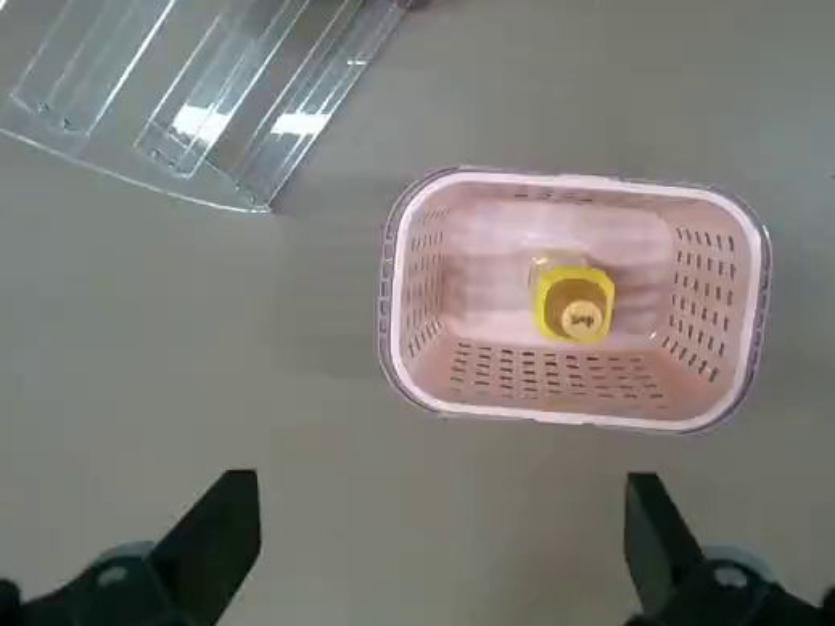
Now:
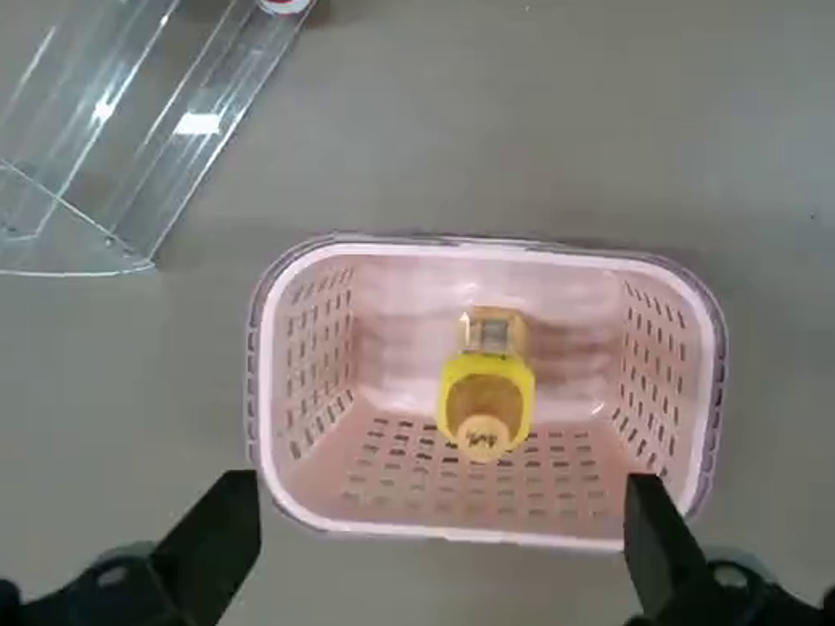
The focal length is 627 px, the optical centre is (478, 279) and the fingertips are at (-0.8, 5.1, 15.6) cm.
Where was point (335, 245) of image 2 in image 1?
[459, 173]
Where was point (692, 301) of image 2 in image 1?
[742, 220]
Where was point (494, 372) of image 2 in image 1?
[583, 277]
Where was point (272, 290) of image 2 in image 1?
[407, 209]
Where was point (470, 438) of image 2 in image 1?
[572, 319]
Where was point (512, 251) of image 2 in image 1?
[600, 181]
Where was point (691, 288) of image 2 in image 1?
[740, 209]
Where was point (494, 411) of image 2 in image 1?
[589, 300]
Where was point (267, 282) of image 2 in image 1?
[402, 203]
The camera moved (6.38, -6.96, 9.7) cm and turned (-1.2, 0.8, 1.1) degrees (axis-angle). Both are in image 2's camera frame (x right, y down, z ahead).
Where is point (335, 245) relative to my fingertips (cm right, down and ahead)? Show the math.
Match in image 1: (459, 173)
Lens distortion: small
Without the rotation = (459, 173) rotated by (1.2, -0.8, -1.1) degrees = (448, 160)
Disparity in x = 448 - 335 = 113 px
Pixels from centre = 448 - 478 = -30 px
Depth = (focal length * move right - pixels from centre * move ahead) / disparity = (627 * 6.38 - (-30) * 9.7) / 113 = (4000.26 - (-291)) / 113 = 4291.26 / 113 = 38.0 cm
Right of the camera = (x - centre x) * depth / focal length = (335 - 478) * 38.0 / 627 = -8.7 cm
Down from the camera = (y - centre y) * depth / focal length = (245 - 279) * 38.0 / 627 = -2.1 cm
Offset = (right, down, depth) - fingertips = (-8.7, -2.1, 38.0) - (-0.8, 5.1, 15.6) = (-7.9, -7.2, 22.4) cm
Would the fingertips close on that exact spot? no
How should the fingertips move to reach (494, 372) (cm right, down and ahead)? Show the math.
Match in image 1: (583, 277)
Lens distortion: small
Without the rotation = (583, 277) rotated by (1.2, -0.8, -1.1) degrees = (574, 262)
Disparity in y = 262 - 372 = -110 px
Pixels from centre = 262 - 279 = -17 px
Depth = (focal length * move down - pixels from centre * move ahead) / disparity = (627 * (-6.96) - (-17) * 9.7) / (-110) = (-4363.92 - (-164.9)) / (-110) = -4199.02 / (-110) = 38.2 cm
Right of the camera = (x - centre x) * depth / focal length = (494 - 478) * 38.2 / 627 = 1.0 cm
Down from the camera = (y - centre y) * depth / focal length = (372 - 279) * 38.2 / 627 = 5.7 cm
Offset = (right, down, depth) - fingertips = (1.0, 5.7, 38.2) - (-0.8, 5.1, 15.6) = (1.8, 0.6, 22.6) cm
Would the fingertips close on that exact spot? no
